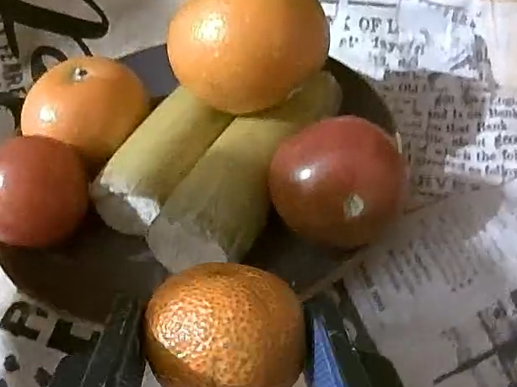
(1) quick one: does the tomato @ 336,177 move right or left to get to the dark round plate @ 78,276?
Solution: left
(2) Looking at this image, is the tomato @ 336,177 too wide for a gripper whose fingers open to 1 inch?
Solution: yes
(3) In this photo, which way must the tomato @ 336,177 travel vertically to reach the dark round plate @ 78,276: up or down?
Solution: down
